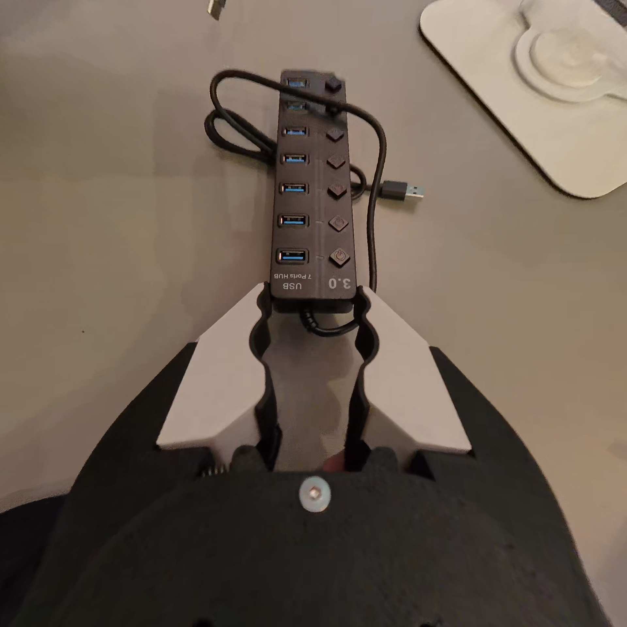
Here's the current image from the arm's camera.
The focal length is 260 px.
What distance is the grey table at (102, 169) from the camera at?
(a) 198 millimetres
(b) 347 millimetres
(a) 198 millimetres
Which is closer to the camera if you compare pixel (24, 492) and pixel (590, 374)?
(a) pixel (24, 492)
(b) pixel (590, 374)
(a) pixel (24, 492)
How much distance separates the camera from pixel (272, 26)?
(a) 134 millimetres
(b) 410 millimetres
(c) 235 millimetres
(d) 77 millimetres
(c) 235 millimetres
If I drew a straight line from the grey table at (102, 169) to the black USB hub at (313, 190), how long would it be?
(a) 169 millimetres
(b) 244 millimetres
(a) 169 millimetres
Camera-to-black USB hub at (313, 190) range?
(a) 330 millimetres
(b) 153 millimetres
(c) 225 millimetres
(d) 104 millimetres
(b) 153 millimetres
